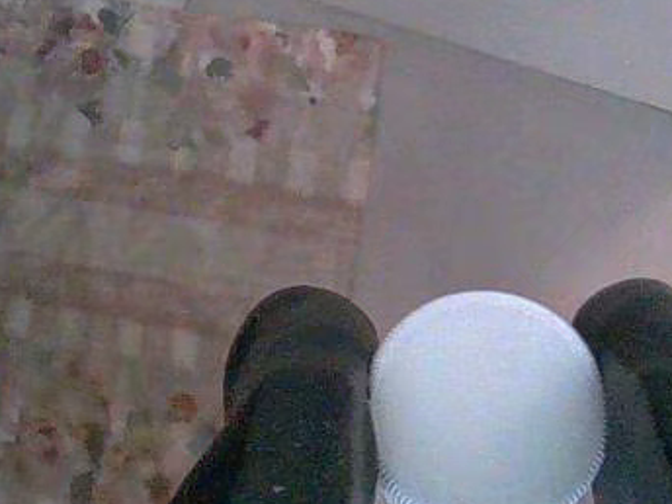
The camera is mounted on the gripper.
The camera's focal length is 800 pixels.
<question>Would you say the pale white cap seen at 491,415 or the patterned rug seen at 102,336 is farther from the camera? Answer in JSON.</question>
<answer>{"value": "patterned rug"}</answer>
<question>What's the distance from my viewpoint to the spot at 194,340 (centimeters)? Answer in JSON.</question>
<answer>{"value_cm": 71.4}</answer>
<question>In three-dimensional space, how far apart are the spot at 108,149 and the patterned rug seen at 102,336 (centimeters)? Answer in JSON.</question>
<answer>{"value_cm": 16.5}</answer>
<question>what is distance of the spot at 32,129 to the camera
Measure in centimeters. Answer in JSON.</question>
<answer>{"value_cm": 74.0}</answer>
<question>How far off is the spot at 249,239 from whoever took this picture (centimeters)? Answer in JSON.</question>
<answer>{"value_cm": 70.0}</answer>
